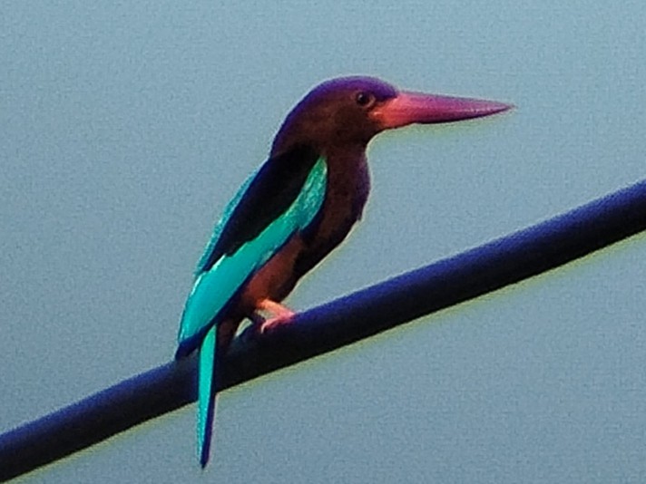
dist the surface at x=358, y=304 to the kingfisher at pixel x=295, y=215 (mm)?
188 mm
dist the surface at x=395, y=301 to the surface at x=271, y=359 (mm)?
87 mm
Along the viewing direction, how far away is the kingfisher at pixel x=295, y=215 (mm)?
1046 mm
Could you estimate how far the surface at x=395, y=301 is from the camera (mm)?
857 mm
